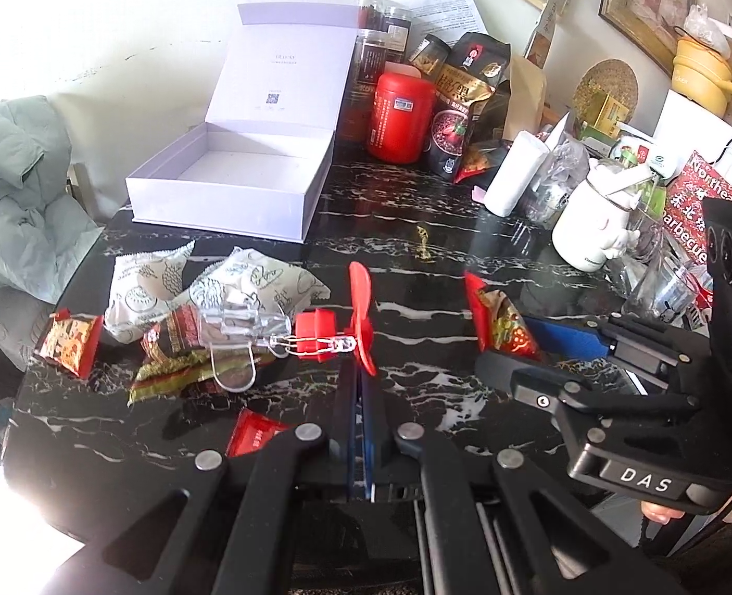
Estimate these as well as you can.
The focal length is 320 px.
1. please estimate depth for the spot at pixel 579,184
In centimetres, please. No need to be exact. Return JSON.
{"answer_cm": 37}
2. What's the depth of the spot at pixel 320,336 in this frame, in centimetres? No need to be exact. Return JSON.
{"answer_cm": 11}
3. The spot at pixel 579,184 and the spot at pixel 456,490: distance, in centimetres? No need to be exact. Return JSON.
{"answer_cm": 47}
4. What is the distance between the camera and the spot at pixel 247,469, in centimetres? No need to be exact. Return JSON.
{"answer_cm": 7}
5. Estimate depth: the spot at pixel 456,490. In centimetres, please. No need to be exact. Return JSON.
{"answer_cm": 6}
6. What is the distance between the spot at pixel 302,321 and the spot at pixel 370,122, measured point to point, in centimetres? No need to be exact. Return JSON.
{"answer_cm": 50}
